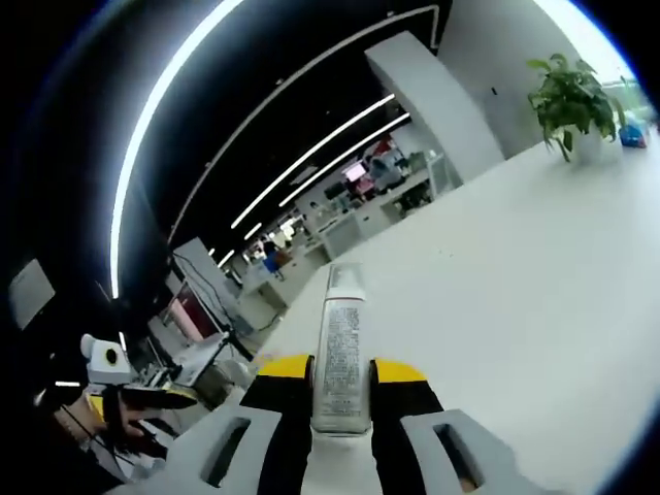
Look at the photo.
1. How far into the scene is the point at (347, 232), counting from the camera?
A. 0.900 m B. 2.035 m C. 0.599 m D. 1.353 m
B
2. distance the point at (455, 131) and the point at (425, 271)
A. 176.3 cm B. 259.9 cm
B
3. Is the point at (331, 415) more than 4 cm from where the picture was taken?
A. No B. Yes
B
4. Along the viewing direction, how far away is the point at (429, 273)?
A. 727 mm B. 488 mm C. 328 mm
B
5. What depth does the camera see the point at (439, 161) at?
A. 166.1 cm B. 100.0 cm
A
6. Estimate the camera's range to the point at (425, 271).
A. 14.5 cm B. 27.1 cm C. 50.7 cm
C
